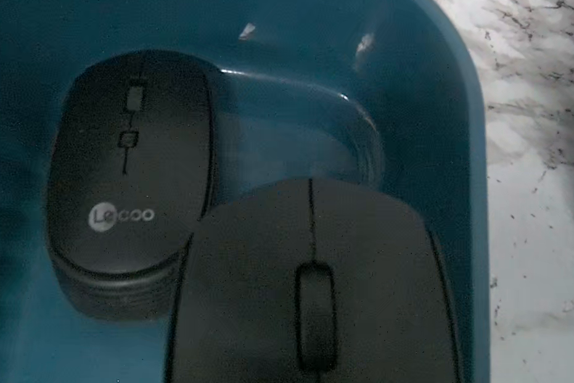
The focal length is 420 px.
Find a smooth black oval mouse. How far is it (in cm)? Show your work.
Pixel: (129, 193)
Edge pixels: (48, 180), (213, 189)
Size in pixels = √((213 − 48)² + (189 − 180)²) = 165 px
True size ≈ 5.1 cm
Depth = focal length × true size / size in pixels = 420 × 5.1 / 165 = 13.0 cm
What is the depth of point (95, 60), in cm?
15.7
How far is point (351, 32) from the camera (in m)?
0.154
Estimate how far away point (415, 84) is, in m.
0.151
